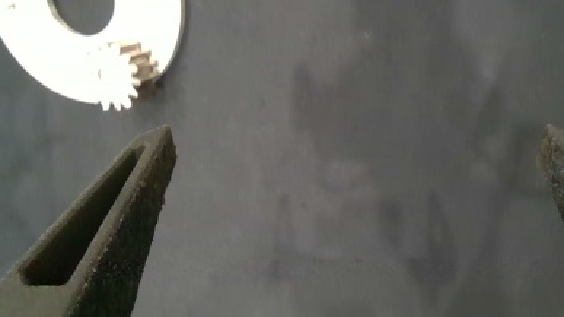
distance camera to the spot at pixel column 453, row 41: 0.28 m
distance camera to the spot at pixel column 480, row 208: 0.31 m
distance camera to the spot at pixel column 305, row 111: 0.31 m
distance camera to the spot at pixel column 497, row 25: 0.27 m
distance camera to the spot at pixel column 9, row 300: 0.08 m
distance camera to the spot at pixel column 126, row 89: 0.30 m
